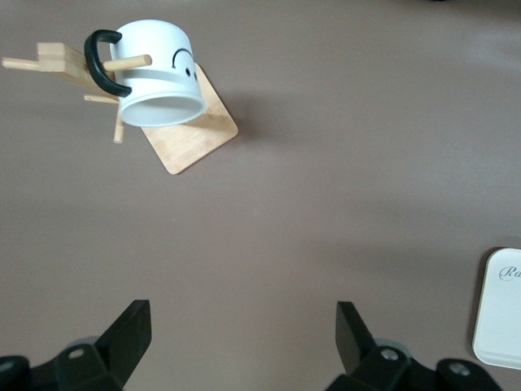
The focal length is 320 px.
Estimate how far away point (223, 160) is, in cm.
60.9
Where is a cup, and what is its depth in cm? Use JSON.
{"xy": [158, 93], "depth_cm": 31.0}
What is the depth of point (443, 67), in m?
0.552
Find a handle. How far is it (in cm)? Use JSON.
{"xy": [100, 36], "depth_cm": 27.6}
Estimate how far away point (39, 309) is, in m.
0.680
